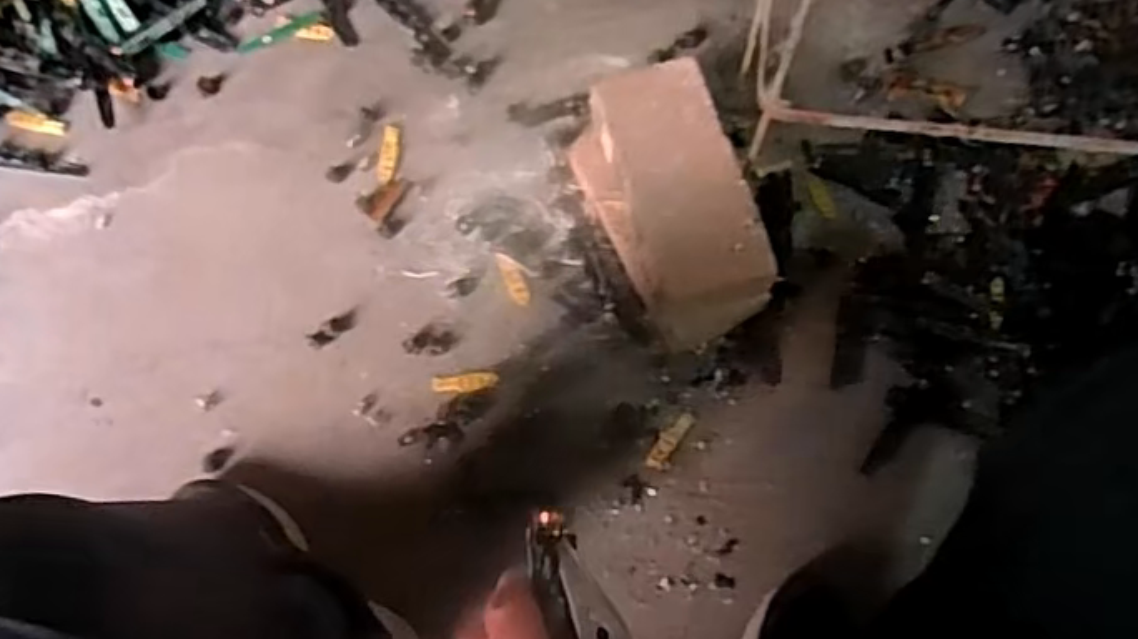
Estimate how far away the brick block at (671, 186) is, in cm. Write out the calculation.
Edge pixels: (616, 73), (725, 336)
True size ~ 26.1 cm
Size in the image = sqrt((725 - 616)**2 + (336 - 73)**2) = 285 px
Focal length ~ 930 px
Depth = focal length * true size / size in the image = 930 * 26.1 / 285 = 85.2 cm
